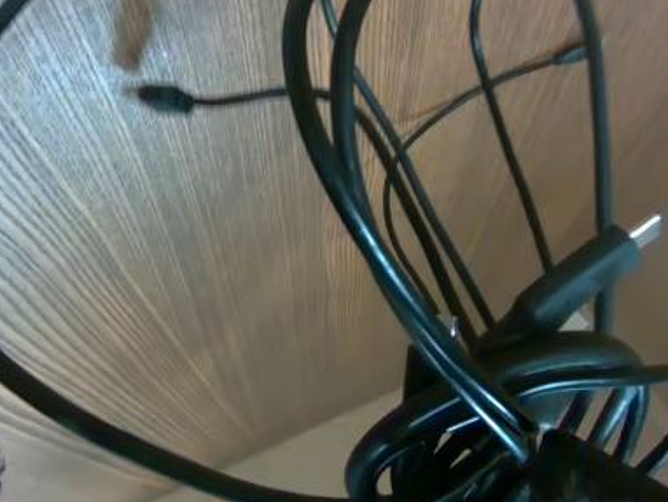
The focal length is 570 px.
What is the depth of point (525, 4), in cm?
27.2
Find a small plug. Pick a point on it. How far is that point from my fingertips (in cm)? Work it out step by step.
Where the fingertips would meet: at (263, 454), depth ≈ 9.5 cm
Small plug: at (165, 97), depth ≈ 23.3 cm
Forward = object depth − fingertip depth = 23.3 − 9.5 = 13.8 cm
Right of the fingertips ≈ -4.2 cm
Down from the fingertips ≈ -9.8 cm
Total distance = √(forward² + right² + down²) = √(13.8² + (-4.2)² + (-9.8)²) = 17.4 cm
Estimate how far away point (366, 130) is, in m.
0.304
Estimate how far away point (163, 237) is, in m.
0.307
